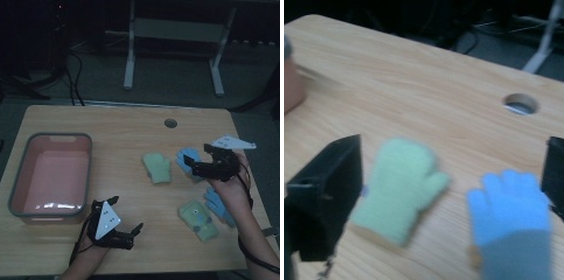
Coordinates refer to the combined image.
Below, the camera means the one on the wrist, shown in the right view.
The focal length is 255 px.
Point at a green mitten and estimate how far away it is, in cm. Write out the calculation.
Position in the image: (398, 187)
Opposite edges: (376, 243), (425, 146)
Span in the image = √((425 - 376)² + (243 - 146)²) = 109 px
True span ≈ 11.0 cm
Distance = focal length · true span / span in the image = 255 · 11.0 / 109 = 25.7 cm
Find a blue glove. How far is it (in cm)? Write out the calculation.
Position in the image: (513, 219)
Opposite edges: (471, 225), (550, 225)
Span in the image = 550 - 471 = 79 px
True span ≈ 7.3 cm
Distance = focal length · true span / span in the image = 255 · 7.3 / 79 = 23.6 cm
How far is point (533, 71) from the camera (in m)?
1.45
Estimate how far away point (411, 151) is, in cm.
27.9
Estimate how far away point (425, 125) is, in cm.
34.5
